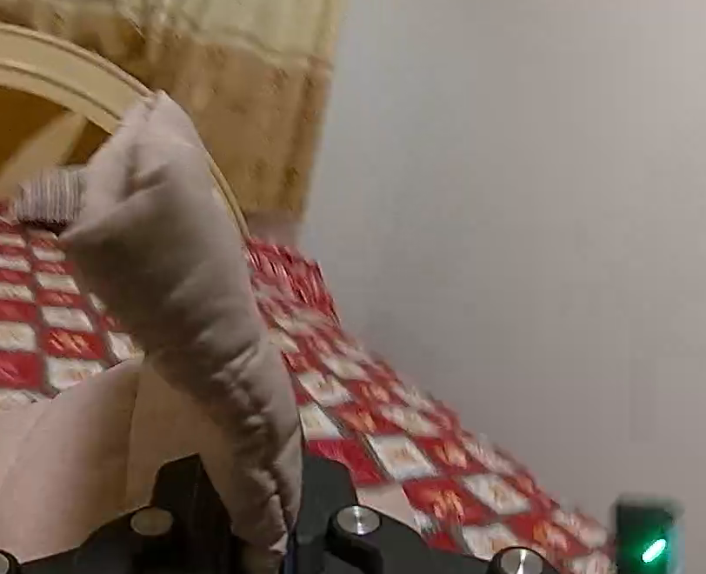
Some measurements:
Along the camera's viewing axis, the spot at (239, 140) is 1.76 m out.
Ranking the spot at (589, 18) and the spot at (480, 145) by depth, the farther comes out as the spot at (480, 145).
Of the spot at (230, 163) and the spot at (230, 350), the one with the larger depth is the spot at (230, 163).
The estimated distance from the spot at (486, 390) to the spot at (230, 350) is 1.73 m.
From the lens, the spot at (486, 390) is about 1.69 m away.
The distance separating the spot at (230, 163) and the spot at (239, 140) is roughly 0.09 m.
In this image, the depth of the spot at (687, 384) is roughly 1.17 m.
